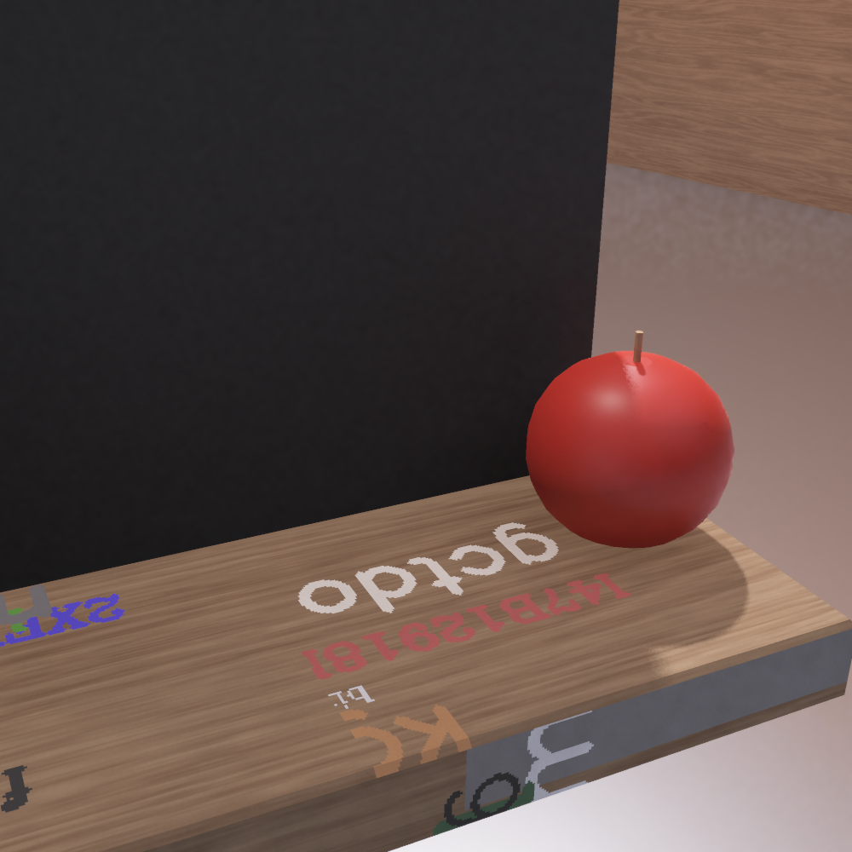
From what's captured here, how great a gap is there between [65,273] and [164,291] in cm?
3.0

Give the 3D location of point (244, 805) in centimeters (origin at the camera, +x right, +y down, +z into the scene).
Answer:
(-4.4, 9.2, 27.9)

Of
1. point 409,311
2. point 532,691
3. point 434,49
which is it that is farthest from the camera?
point 409,311

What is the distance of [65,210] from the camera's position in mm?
327

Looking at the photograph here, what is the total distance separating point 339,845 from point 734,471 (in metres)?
1.595

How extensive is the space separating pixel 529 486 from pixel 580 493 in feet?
0.227

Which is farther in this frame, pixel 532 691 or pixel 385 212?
pixel 385 212

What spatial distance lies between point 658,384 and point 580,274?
69mm

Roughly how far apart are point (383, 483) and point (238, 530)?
0.055 metres

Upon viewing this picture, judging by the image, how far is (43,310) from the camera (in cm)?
33.5

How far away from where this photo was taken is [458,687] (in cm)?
32.2

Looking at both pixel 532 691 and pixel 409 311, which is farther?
pixel 409 311

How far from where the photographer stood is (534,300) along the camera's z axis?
41.2 cm

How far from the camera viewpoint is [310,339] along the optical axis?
0.378m

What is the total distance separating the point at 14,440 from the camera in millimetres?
346

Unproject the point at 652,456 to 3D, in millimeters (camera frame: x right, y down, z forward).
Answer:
(70, 9, 356)

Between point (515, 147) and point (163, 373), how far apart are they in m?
0.138

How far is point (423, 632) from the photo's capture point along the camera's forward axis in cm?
34.6

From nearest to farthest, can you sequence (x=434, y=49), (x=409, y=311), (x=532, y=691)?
1. (x=532, y=691)
2. (x=434, y=49)
3. (x=409, y=311)

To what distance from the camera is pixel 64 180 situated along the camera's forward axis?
324 mm

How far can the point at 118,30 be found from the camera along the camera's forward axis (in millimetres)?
315

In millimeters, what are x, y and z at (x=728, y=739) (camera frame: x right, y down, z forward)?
(322, 334, 1225)

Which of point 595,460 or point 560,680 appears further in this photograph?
point 595,460
